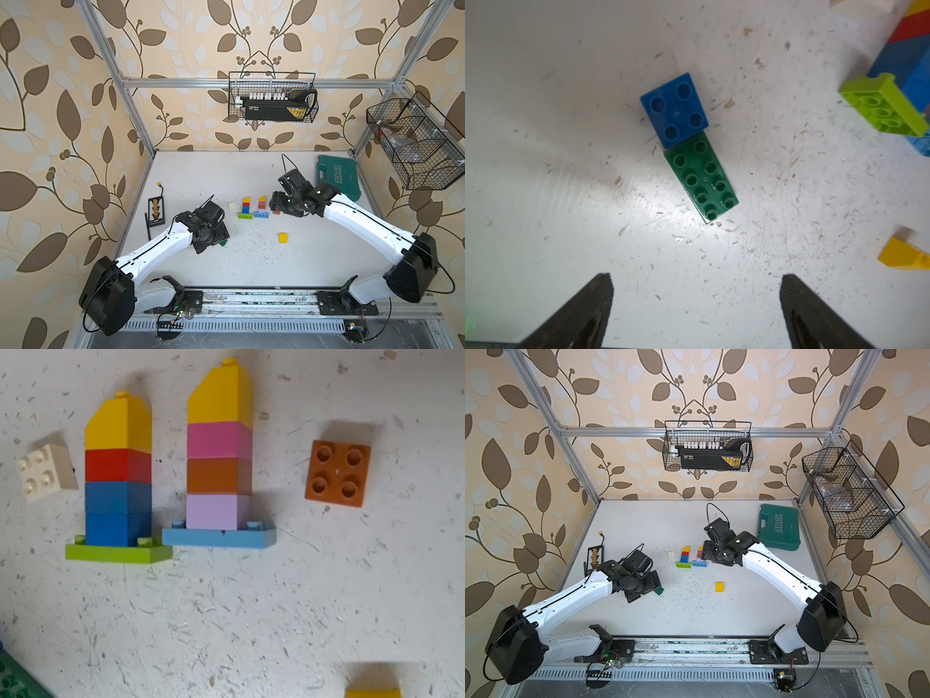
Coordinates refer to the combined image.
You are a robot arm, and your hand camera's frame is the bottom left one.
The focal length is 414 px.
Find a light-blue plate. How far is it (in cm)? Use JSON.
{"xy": [220, 539], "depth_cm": 23.8}
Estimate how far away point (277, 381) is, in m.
0.259
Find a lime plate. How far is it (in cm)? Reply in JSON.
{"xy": [119, 555], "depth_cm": 26.1}
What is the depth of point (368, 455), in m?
0.226
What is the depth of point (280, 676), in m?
0.264
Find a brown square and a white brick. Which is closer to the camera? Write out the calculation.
Brown square: pixel (337, 472), depth ≈ 23.1 cm
White brick: pixel (46, 472), depth ≈ 29.1 cm
Compare the depths: 23.1 < 29.1
Closer to the camera: brown square
